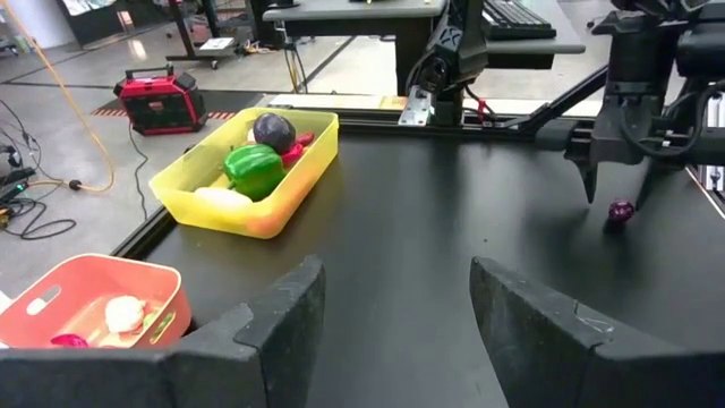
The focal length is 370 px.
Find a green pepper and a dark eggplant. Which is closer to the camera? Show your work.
Green pepper: pixel (252, 168), depth ~ 50.4 cm
Dark eggplant: pixel (272, 129), depth ~ 55.7 cm
Comparison: 50.4 < 55.7
Answer: green pepper
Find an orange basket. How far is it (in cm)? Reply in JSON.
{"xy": [92, 306], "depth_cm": 40.2}
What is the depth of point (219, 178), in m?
0.597
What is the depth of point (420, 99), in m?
0.737
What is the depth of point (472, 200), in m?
0.507
